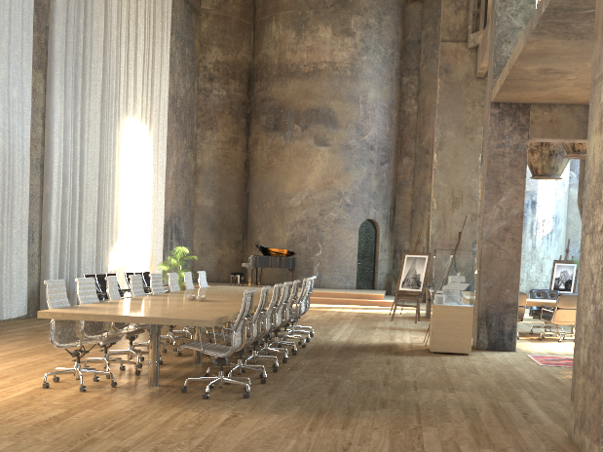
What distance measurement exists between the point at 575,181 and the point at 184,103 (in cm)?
1283

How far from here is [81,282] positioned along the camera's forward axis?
9.06 m

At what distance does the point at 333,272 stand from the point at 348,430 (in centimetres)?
2048

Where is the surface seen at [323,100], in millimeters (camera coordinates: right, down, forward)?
(709, -3880, 27295)

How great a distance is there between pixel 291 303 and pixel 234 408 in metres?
4.63

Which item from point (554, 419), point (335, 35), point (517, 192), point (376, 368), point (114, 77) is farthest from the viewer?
point (335, 35)

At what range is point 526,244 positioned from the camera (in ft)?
87.2

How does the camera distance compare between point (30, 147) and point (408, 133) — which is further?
point (408, 133)

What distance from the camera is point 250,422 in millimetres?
6814

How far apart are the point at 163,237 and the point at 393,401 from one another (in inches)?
652

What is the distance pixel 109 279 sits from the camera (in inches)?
388

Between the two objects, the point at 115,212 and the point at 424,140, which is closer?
the point at 115,212

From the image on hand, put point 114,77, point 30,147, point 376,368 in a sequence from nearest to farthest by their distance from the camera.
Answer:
point 376,368 < point 30,147 < point 114,77

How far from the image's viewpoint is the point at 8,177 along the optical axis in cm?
1444

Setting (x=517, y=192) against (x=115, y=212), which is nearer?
(x=517, y=192)

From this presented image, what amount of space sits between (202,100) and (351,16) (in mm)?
5396

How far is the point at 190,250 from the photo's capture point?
27.5m

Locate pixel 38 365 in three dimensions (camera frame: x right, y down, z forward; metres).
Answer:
(-2.95, 1.57, 9.55)

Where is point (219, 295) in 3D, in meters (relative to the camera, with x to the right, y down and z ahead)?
(-1.12, 0.96, 11.77)

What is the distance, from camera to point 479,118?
20.3 m

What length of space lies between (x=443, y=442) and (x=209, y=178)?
73.4 feet

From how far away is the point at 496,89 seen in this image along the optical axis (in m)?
12.7

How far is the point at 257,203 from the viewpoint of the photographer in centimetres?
2831
